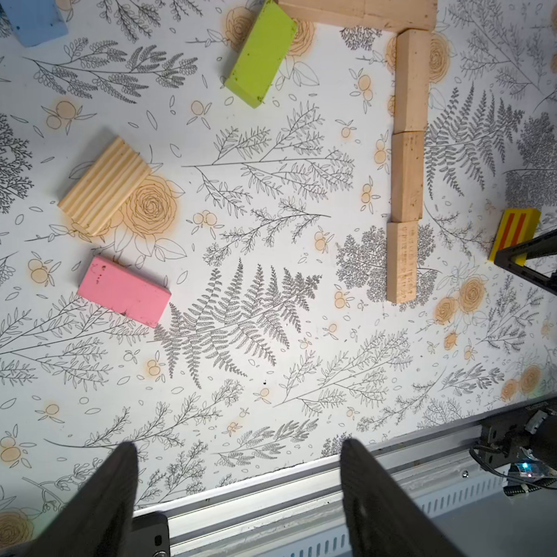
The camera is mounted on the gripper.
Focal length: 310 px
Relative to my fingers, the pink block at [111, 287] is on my left.
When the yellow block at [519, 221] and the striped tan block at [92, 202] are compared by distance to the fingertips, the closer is the striped tan block.
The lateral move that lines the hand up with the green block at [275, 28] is 29 millimeters right.
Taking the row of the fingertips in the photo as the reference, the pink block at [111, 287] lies above it.
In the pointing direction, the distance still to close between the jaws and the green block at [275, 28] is 217 millimeters.
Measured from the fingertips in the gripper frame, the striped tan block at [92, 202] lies 96 millimeters left, 35 millimeters up and 147 millimeters forward.
